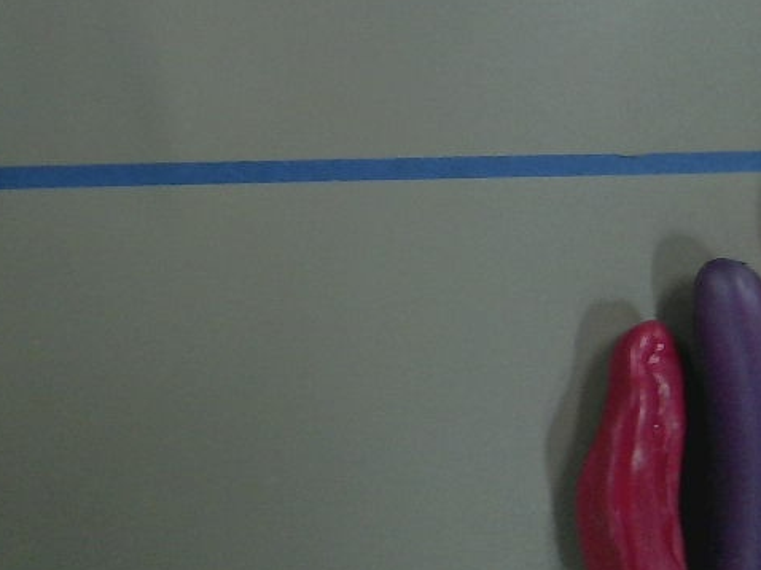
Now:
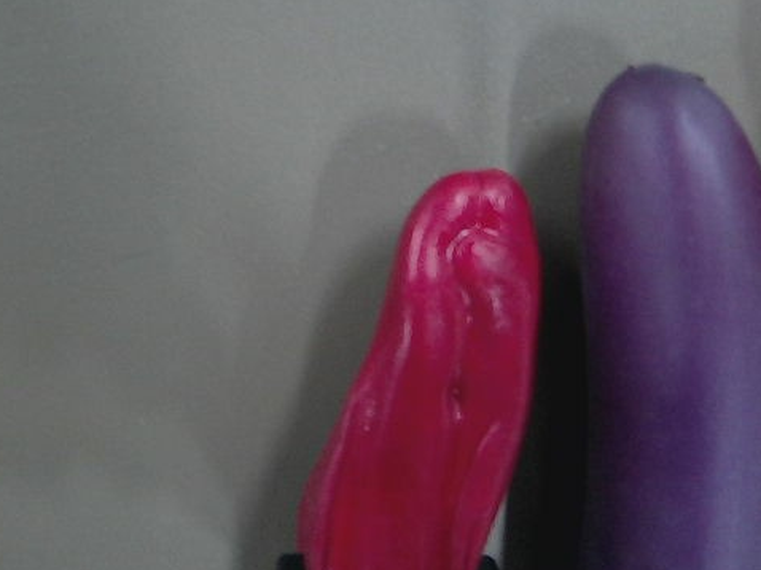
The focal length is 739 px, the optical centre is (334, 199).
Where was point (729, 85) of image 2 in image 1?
[755, 252]
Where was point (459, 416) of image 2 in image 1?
[657, 429]
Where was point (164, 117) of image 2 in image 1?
[492, 300]
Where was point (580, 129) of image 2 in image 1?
[686, 282]
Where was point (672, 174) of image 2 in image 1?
[740, 311]
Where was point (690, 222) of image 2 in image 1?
[750, 331]
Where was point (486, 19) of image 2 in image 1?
[636, 236]
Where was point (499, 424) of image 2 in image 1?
[675, 430]
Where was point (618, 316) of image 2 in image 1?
[722, 375]
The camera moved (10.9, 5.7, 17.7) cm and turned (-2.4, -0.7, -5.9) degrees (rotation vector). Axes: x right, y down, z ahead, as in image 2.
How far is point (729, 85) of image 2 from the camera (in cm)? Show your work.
Same point in image 1: (755, 252)
Lens distortion: small
With the camera's turn undone = (755, 252) rotated by (2.4, 0.7, 5.9) degrees = (759, 265)
Disparity in y = 265 - 85 = 180 px
Pixels from centre = 265 - 199 = 66 px
Depth = (focal length * move down - pixels from centre * move ahead) / disparity = (739 * 5.7 - 66 * 17.7) / 180 = (4212.3 - 1168.2) / 180 = 3044.1 / 180 = 16.9 cm
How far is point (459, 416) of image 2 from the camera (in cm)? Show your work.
Same point in image 1: (657, 429)
Lens distortion: small
With the camera's turn undone = (657, 429) rotated by (2.4, 0.7, 5.9) degrees = (640, 429)
Disparity in x = 640 - 459 = 181 px
Pixels from centre = 640 - 334 = 306 px
Depth = (focal length * move right - pixels from centre * move ahead) / disparity = (739 * 10.9 - 306 * 17.7) / 181 = (8055.1 - 5416.2) / 181 = 2638.9 / 181 = 14.6 cm
